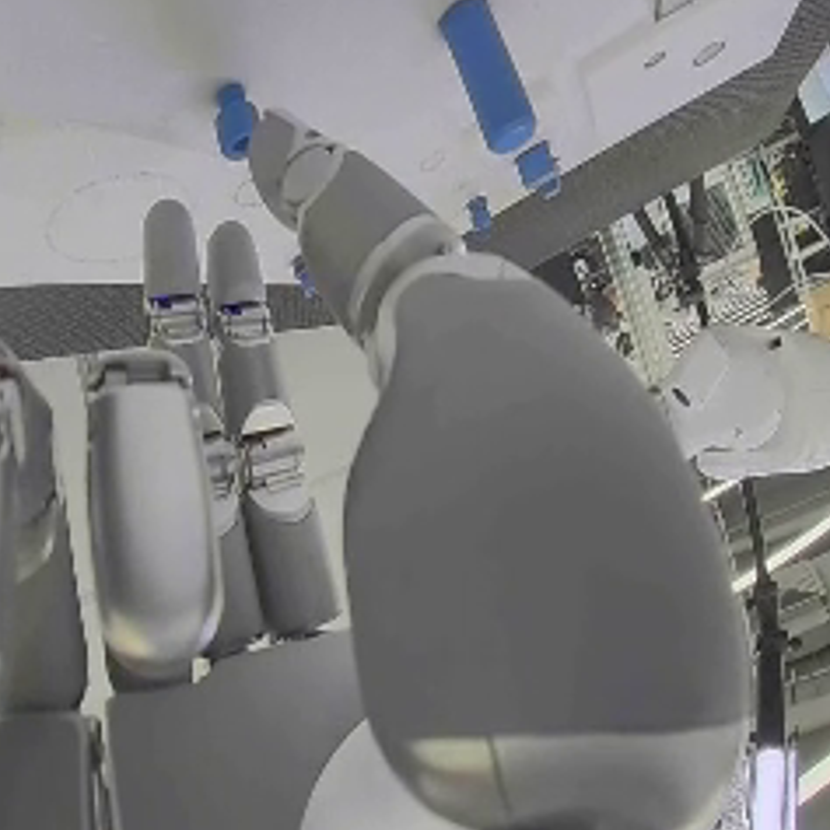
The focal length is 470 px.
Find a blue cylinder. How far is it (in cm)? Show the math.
Pixel: (506, 120)
Endpoints: (456, 0), (518, 145)
Size in the image = sqrt((518 - 456)^2 + (145 - 0)^2) = 158 px
Actual size ≈ 4.3 cm
Depth = focal length * actual size / size in the image = 470 * 4.3 / 158 = 12.8 cm
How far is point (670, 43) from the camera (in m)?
0.189
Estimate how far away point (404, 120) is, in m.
0.195
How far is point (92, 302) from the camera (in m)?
0.251
